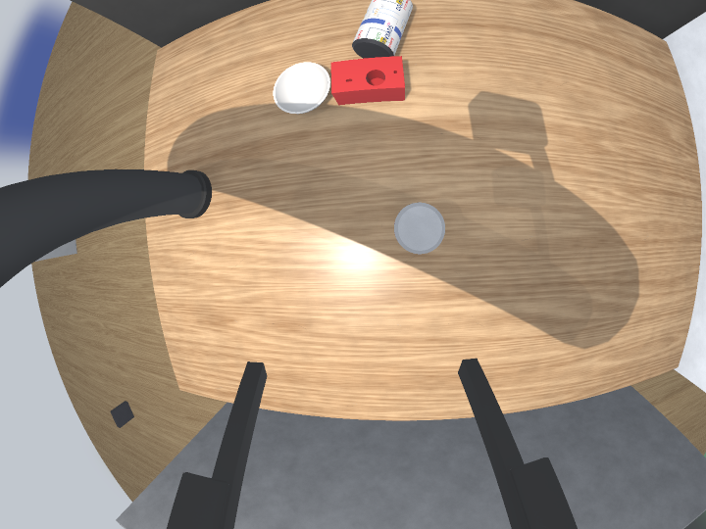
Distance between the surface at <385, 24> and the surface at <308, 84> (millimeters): 159mm
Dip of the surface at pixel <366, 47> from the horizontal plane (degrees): 89 degrees
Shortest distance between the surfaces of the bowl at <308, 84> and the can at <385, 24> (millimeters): 55mm
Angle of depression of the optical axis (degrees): 77 degrees
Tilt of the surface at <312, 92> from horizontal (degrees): 0 degrees
